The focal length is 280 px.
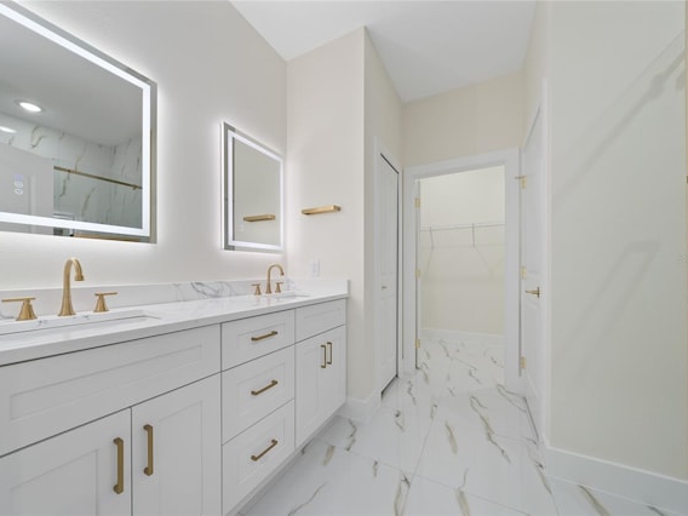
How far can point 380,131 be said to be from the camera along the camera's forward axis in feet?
7.91

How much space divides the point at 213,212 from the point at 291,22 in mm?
1503

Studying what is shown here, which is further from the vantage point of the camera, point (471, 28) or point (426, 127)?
point (426, 127)

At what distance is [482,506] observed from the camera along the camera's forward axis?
52.2 inches

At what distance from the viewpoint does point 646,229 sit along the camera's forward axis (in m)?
1.41

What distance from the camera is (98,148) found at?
4.01ft

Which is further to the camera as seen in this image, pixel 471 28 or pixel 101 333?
pixel 471 28

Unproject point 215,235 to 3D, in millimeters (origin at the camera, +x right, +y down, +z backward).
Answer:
(-820, -141, -1748)

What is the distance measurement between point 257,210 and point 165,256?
2.48ft

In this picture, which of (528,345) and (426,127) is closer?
(528,345)

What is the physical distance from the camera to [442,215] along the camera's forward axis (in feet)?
14.2

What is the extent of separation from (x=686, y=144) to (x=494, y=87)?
5.62ft

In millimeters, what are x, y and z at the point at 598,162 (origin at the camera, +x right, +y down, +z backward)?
(1281, -480, -1484)

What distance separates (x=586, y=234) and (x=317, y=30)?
2.21m

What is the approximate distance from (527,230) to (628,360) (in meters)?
1.16

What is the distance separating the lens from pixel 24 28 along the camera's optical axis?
1.01 m

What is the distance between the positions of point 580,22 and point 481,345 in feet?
11.3

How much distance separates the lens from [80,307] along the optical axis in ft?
3.64

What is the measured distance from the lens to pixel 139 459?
2.64ft

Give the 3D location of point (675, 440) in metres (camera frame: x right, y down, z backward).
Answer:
(1.50, 0.83, -1.35)

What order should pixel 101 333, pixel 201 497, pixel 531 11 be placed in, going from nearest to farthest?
pixel 101 333, pixel 201 497, pixel 531 11

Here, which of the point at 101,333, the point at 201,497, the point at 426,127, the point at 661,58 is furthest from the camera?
the point at 426,127

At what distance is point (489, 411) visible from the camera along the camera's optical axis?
220 cm
